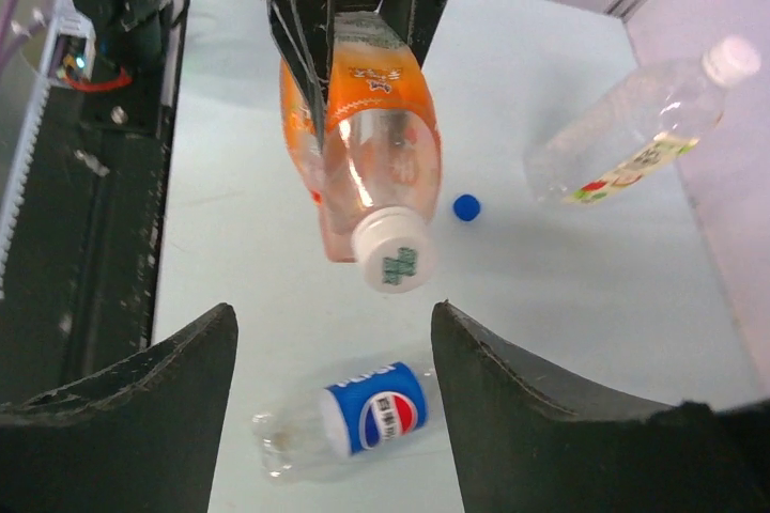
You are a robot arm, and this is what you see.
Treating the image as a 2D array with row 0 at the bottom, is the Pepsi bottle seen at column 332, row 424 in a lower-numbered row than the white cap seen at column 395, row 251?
yes

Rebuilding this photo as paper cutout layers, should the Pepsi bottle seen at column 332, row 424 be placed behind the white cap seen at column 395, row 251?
yes

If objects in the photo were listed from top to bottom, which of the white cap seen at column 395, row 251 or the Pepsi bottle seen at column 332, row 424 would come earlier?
the white cap

